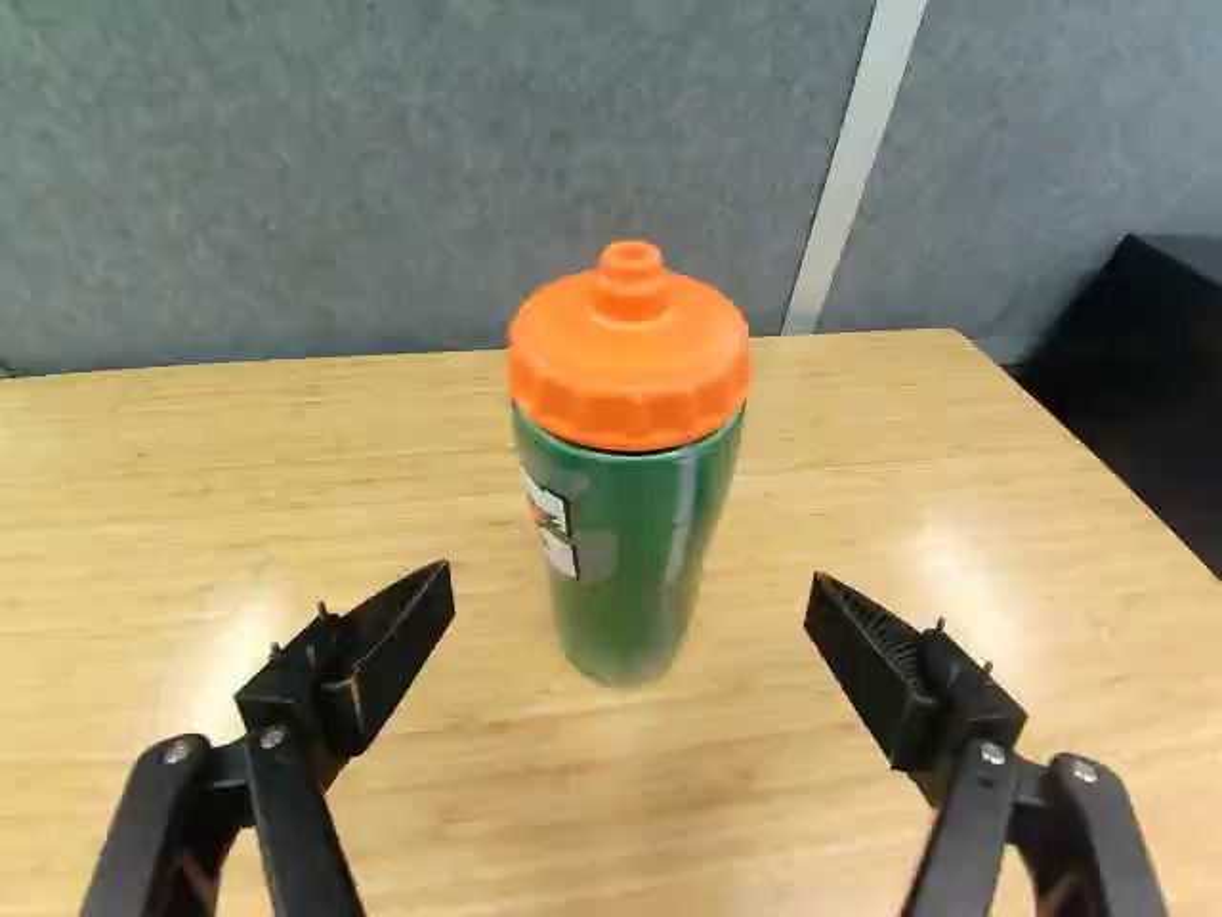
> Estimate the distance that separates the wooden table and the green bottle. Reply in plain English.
Close to 13.7 inches.
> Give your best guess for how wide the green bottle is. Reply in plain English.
About 2.4 inches.
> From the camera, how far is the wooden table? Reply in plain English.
Looks like 13.3 inches.
